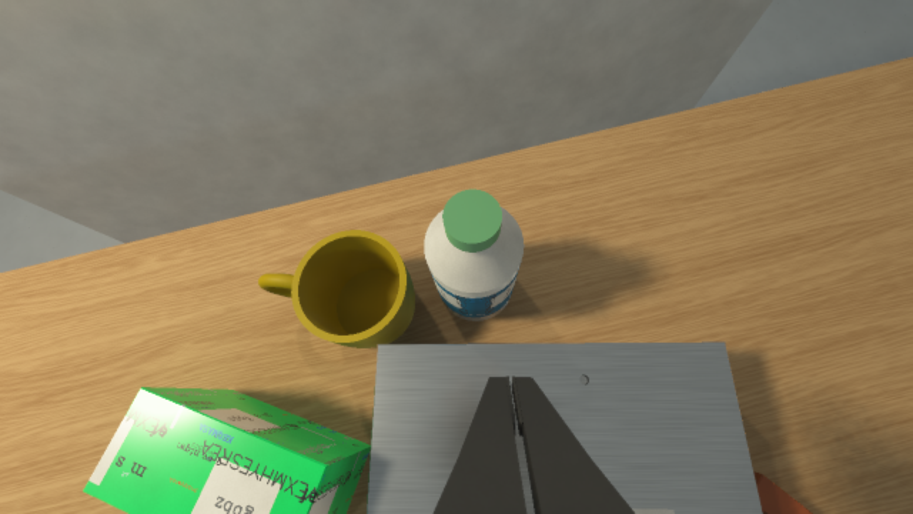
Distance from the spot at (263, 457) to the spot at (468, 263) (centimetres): 14.7 centimeters
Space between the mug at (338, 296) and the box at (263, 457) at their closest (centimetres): 5.7 centimeters
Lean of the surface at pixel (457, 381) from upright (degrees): 90 deg
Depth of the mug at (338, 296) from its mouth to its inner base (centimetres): 6.2 centimeters
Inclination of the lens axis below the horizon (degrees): 70 deg
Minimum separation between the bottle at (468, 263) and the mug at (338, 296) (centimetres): 1.6 centimeters
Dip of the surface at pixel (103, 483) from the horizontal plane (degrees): 0 deg
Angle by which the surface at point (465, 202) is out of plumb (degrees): 90 deg
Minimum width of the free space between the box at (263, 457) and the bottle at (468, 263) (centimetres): 11.2 centimeters
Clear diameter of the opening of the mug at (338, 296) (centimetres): 6.7 centimeters
